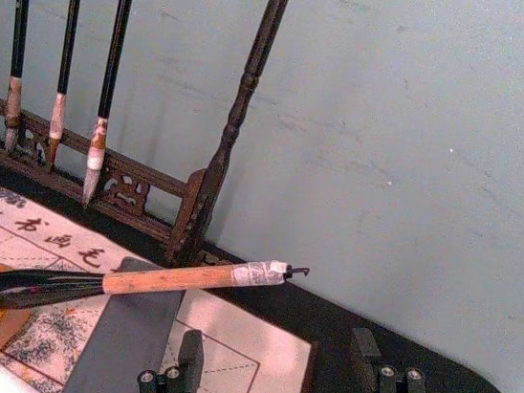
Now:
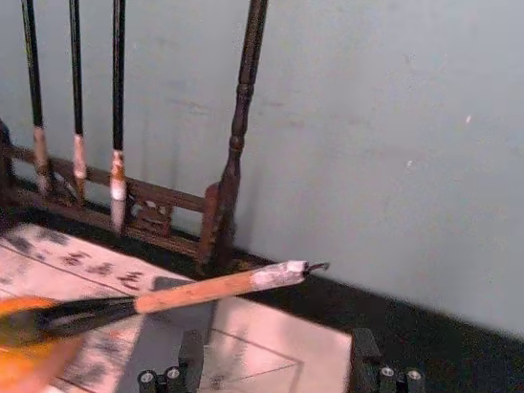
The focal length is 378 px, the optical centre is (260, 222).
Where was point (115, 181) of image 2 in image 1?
[94, 149]
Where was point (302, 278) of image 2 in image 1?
[283, 280]
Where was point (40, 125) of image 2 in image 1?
[18, 76]
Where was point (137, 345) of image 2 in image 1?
[97, 327]
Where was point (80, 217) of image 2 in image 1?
[47, 182]
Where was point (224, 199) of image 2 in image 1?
[208, 187]
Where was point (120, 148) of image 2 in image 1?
[106, 116]
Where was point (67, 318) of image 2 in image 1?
[22, 289]
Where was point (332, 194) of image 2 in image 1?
[310, 200]
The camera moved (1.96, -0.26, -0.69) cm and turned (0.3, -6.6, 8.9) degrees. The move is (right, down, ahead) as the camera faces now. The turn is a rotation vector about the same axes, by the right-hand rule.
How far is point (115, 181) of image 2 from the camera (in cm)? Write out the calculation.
Same point in image 1: (94, 149)
Lens distortion: small
With the camera's turn undone = (94, 149) rotated by (-0.3, 6.6, -8.9) degrees = (135, 176)
Shift in x = 135 - 115 = 20 px
Pixels from centre = 135 - 260 = -125 px
Depth = (focal length * move right - pixels from centre * move ahead) / shift = (378 * 1.96 - (-125) * (-0.69)) / 20 = (740.88 - 86.25) / 20 = 654.63 / 20 = 32.7 cm
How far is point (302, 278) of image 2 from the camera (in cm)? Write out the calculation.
Same point in image 1: (283, 280)
Lens distortion: small
With the camera's turn undone = (283, 280) rotated by (-0.3, 6.6, -8.9) degrees = (336, 275)
Shift in x = 336 - 302 = 34 px
Pixels from centre = 336 - 260 = 76 px
Depth = (focal length * move right - pixels from centre * move ahead) / shift = (378 * 1.96 - 76 * (-0.69)) / 34 = (740.88 - (-52.44)) / 34 = 793.32 / 34 = 23.3 cm
